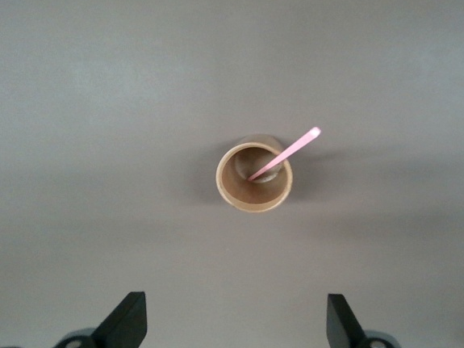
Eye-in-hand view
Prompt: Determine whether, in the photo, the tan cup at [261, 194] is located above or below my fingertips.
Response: above

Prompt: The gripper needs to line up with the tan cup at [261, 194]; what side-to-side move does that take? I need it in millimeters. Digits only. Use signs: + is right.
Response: +14

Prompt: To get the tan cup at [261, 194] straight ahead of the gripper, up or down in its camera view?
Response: up

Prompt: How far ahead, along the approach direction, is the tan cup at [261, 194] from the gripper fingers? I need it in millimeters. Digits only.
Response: 248

